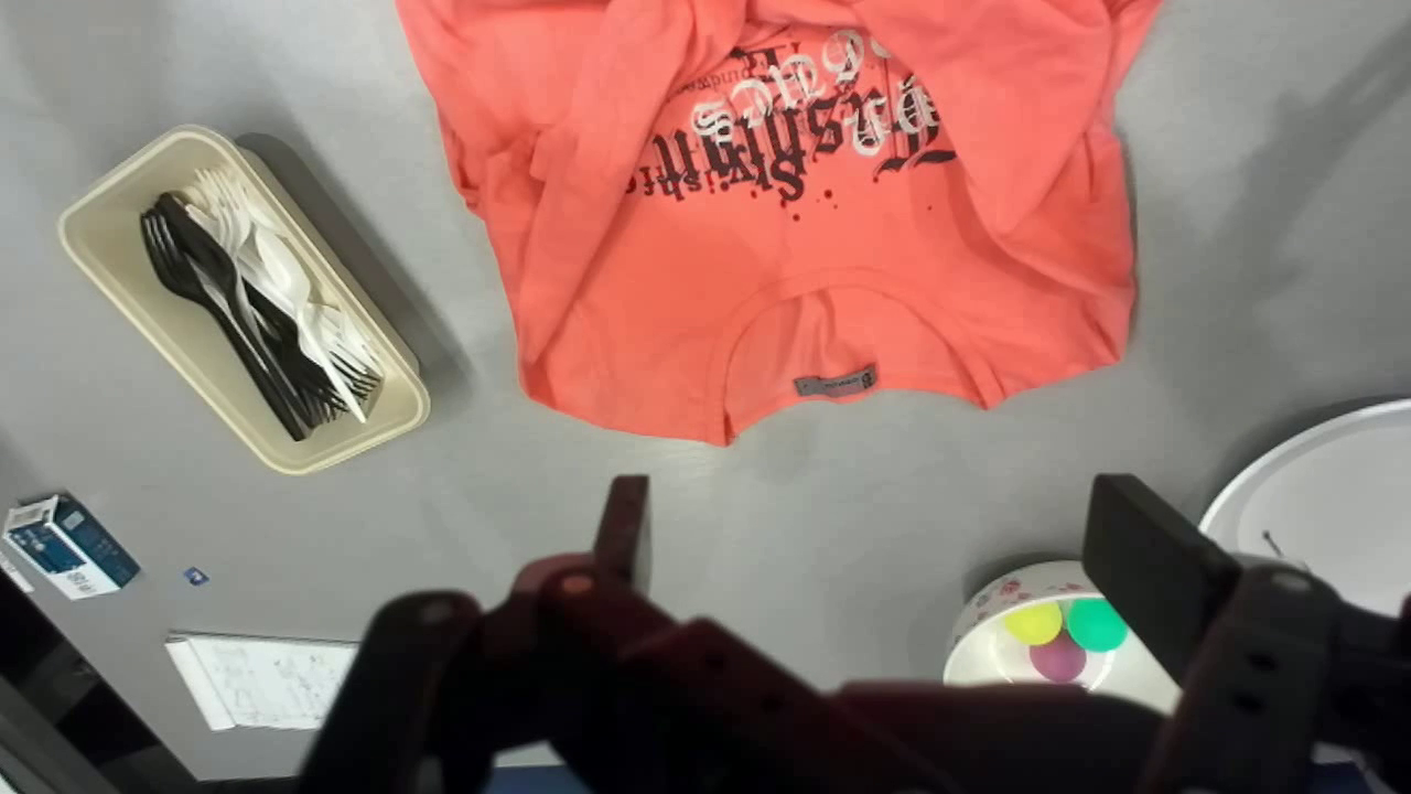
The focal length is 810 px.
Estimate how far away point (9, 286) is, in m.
0.587
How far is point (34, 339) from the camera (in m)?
0.611
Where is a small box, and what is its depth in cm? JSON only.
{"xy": [56, 536], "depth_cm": 69.0}
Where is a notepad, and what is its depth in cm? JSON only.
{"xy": [261, 679], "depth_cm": 80.8}
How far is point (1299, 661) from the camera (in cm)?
9.1
